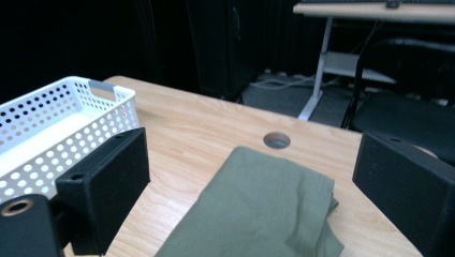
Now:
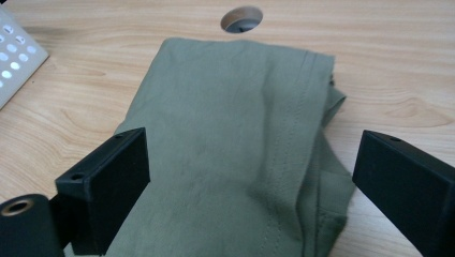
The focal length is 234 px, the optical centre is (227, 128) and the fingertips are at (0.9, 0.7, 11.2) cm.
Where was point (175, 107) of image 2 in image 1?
[245, 187]
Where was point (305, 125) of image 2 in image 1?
[320, 212]
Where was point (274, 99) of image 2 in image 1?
[303, 195]
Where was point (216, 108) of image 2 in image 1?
[270, 193]
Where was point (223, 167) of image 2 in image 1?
[272, 226]
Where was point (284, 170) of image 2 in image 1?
[309, 232]
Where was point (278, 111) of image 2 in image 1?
[306, 202]
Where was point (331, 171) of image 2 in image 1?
[330, 238]
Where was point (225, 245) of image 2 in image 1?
out of view
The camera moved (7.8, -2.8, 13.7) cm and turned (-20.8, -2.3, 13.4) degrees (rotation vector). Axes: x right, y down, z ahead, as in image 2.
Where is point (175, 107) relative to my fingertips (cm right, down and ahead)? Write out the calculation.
Same point in image 1: (245, 187)
Lens distortion: small
Corrected for the turn = (245, 187) rotated by (20.8, 2.3, -13.4) degrees = (257, 95)
Shift in x = 257 − 175 = 82 px
Pixels from centre = 257 − 227 = 30 px
Depth = (focal length × move right − pixels from centre × move ahead) / shift = (234 × 7.8 − 30 × 13.7) / 82 = (1825.2 − 411) / 82 = 1414.2 / 82 = 17.2 cm
Right of the camera = (x − centre x) × depth / focal length = (175 − 227) × 17.2 / 234 = -3.8 cm
Down from the camera = (y − centre y) × depth / focal length = (107 − 128) × 17.2 / 234 = -1.5 cm
From the fingertips = (right, down, depth) − fingertips = (-3.8, -1.5, 17.2) − (0.9, 0.7, 11.2) = (-4.7, -2.2, 6.0) cm
Between the fingers? no
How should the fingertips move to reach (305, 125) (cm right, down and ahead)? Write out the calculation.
Same point in image 1: (320, 212)
Lens distortion: small
Corrected for the turn = (320, 212) rotated by (20.8, 2.3, -13.4) degrees = (334, 101)
Shift in x = 334 − 305 = 29 px
Pixels from centre = 334 − 227 = 107 px
Depth = (focal length × move right − pixels from centre × move ahead) / shift = (234 × 7.8 − 107 × 13.7) / 29 = (1825.2 − 1465.9) / 29 = 359.3 / 29 = 12.4 cm
Right of the camera = (x − centre x) × depth / focal length = (305 − 227) × 12.4 / 234 = 4.1 cm
Down from the camera = (y − centre y) × depth / focal length = (125 − 128) × 12.4 / 234 = -0.2 cm
From the fingertips = (right, down, depth) − fingertips = (4.1, -0.2, 12.4) − (0.9, 0.7, 11.2) = (3.2, -0.9, 1.2) cm
Between the fingers? maybe
